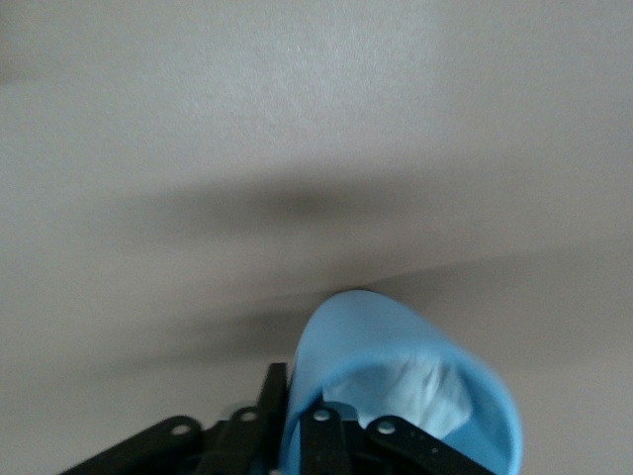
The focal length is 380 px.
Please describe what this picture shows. The picture shows a black gripper holding a light blue, cup-like object with crumpled whitish material inside it, against a plain, pale surface marked by soft shadows.
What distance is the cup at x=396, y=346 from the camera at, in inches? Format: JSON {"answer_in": 5.9}
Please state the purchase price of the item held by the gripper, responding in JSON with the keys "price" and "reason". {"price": null, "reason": "The purchase price cannot be determined from the photo."}
